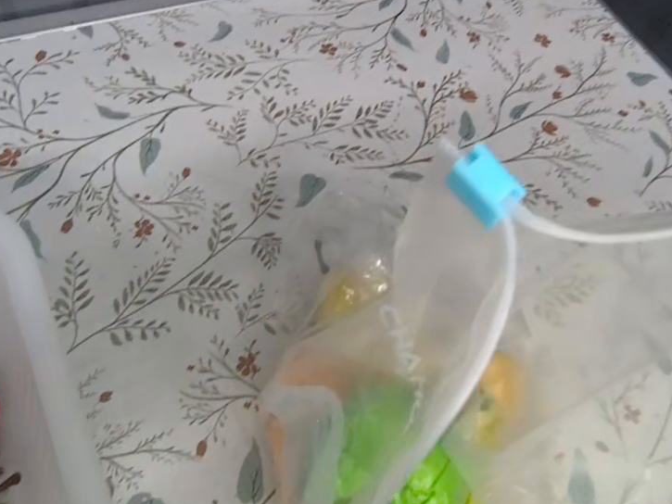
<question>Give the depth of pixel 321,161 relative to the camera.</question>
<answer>Approximately 47.0 cm.</answer>
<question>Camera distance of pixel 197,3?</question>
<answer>Approximately 53.8 cm.</answer>
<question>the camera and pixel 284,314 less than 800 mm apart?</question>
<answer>Yep.</answer>
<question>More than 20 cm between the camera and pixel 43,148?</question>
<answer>Yep.</answer>
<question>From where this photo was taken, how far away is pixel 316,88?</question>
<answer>Approximately 50.7 cm.</answer>
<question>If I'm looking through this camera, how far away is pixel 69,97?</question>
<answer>Approximately 46.5 cm.</answer>
